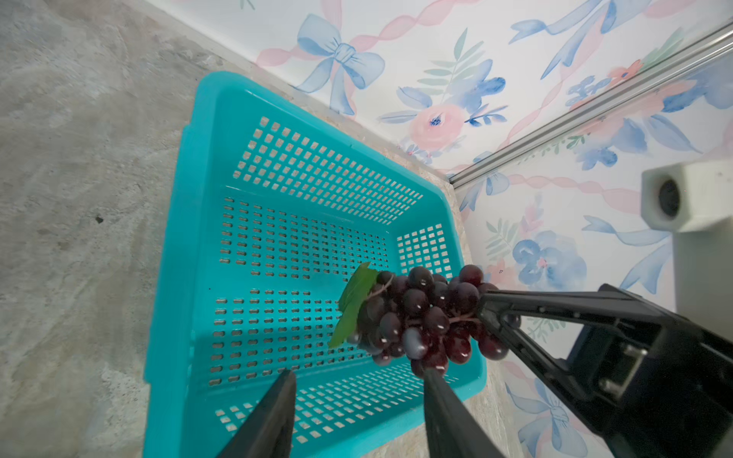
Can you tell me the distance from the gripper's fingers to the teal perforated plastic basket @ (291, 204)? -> 25.4 centimeters
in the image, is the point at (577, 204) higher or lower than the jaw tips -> higher
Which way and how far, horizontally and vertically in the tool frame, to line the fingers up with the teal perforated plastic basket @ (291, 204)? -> left 8.7 centimeters, down 2.5 centimeters
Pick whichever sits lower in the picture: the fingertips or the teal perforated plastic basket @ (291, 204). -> the fingertips
